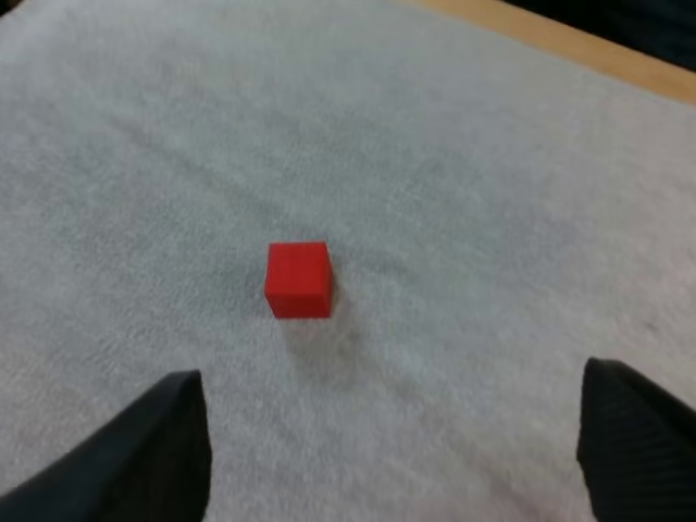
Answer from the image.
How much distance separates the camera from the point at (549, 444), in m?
About 0.406m.

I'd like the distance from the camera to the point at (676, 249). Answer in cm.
About 46.5cm.

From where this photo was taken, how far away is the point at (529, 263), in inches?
About 18.4in.

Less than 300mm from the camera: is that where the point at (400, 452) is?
No.

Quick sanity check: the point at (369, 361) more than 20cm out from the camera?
Yes.

